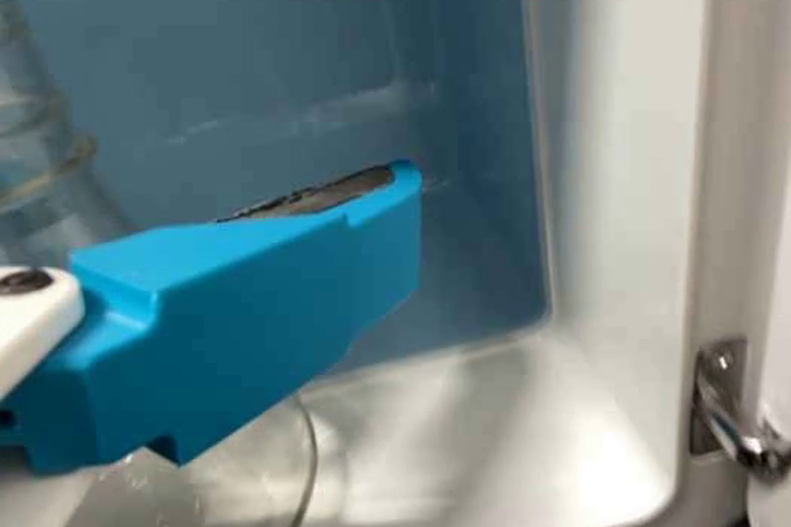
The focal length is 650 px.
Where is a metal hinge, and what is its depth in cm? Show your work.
Position in the image: (754, 446)
Endpoints: (705, 346), (772, 481)
Apparent size = sqrt((772 - 705)^2 + (481 - 346)^2) = 151 px
Real size: about 3.4 cm
Distance from the camera = focal length * real size / apparent size = 650 * 3.4 / 151 = 14.6 cm
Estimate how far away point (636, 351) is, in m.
0.172
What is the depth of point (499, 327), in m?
0.240
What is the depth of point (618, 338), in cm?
18.1
